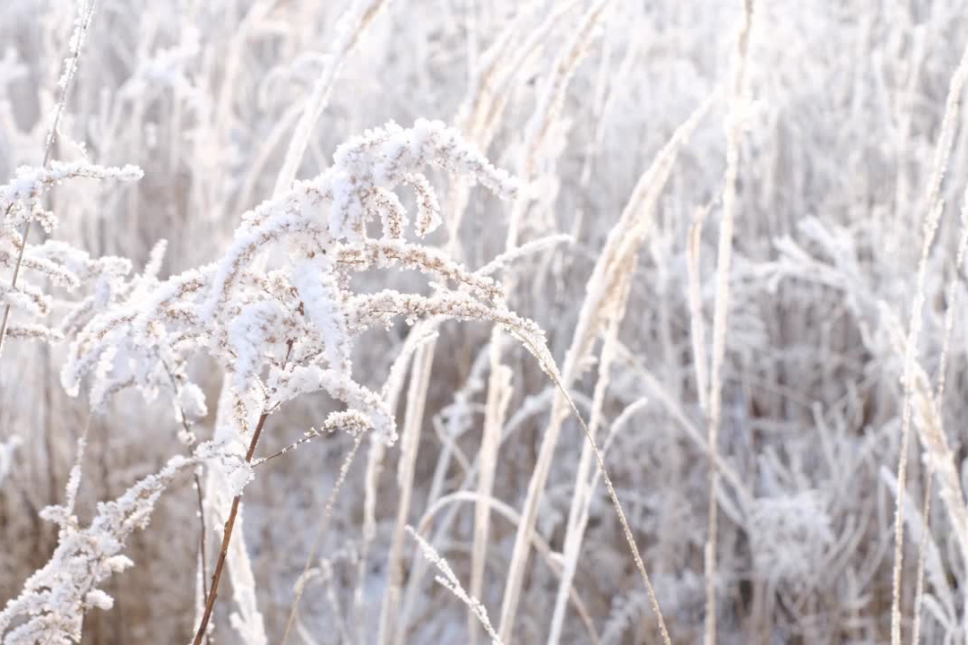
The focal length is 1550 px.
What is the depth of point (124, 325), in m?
0.796
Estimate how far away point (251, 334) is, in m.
0.723
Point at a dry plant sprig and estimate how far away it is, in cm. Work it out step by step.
Location: (306, 286)
Endpoints: (95, 400), (507, 176)
Apparent size = √((507 − 95)² + (400 − 176)²) = 469 px
Physical size ≈ 22.8 cm
Depth = focal length × physical size ÷ apparent size = 1550 × 22.8 ÷ 469 = 75.4 cm
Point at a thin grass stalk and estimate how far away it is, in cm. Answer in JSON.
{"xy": [919, 318], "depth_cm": 97.1}
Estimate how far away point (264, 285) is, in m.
0.767
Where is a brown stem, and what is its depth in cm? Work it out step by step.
Location: (231, 519)
Endpoints: (196, 643), (290, 339)
Apparent size = √((290 − 196)² + (643 − 339)²) = 318 px
Physical size ≈ 16.9 cm
Depth = focal length × physical size ÷ apparent size = 1550 × 16.9 ÷ 318 = 82.4 cm
